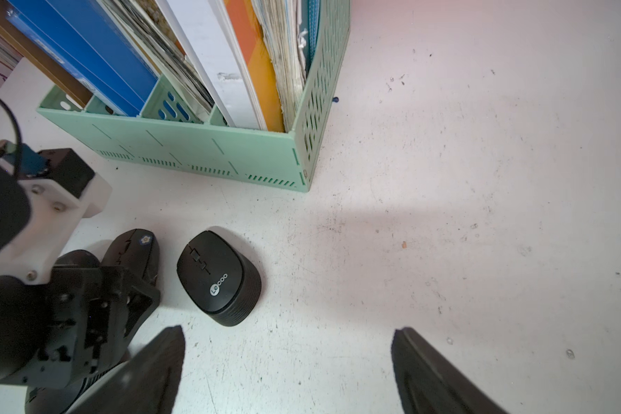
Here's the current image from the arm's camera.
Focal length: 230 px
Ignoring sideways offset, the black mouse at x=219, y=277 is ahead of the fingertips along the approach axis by 10.3 centimeters.
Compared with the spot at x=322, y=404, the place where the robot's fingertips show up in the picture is higher.
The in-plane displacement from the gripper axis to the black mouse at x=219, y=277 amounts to 6.9 centimeters left and 6.1 centimeters down.
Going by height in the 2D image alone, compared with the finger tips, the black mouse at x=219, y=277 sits higher.
